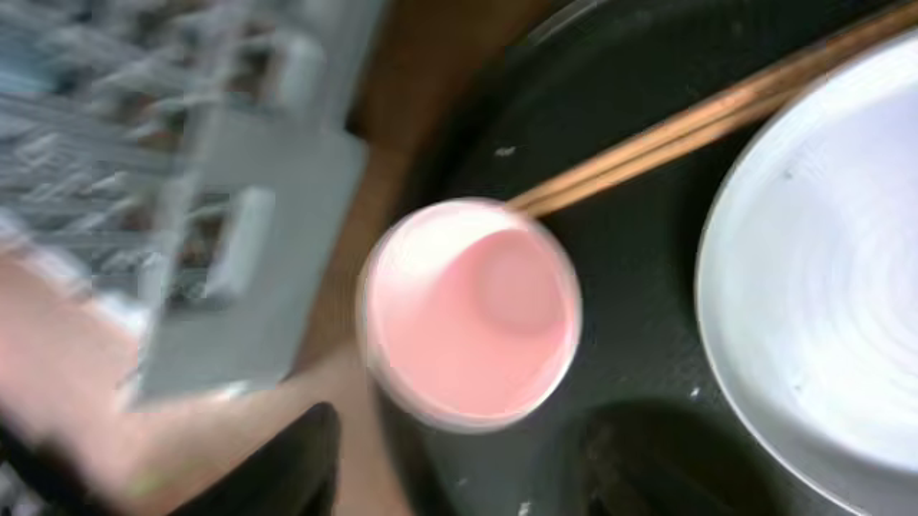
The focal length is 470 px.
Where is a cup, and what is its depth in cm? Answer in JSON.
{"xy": [472, 314], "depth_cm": 20.6}
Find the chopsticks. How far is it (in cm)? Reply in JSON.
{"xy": [689, 121], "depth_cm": 20.6}
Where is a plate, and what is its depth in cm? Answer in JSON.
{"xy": [818, 288], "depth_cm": 19.2}
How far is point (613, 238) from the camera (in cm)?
22.3
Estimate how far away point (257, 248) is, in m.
0.23
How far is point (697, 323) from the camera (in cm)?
21.2
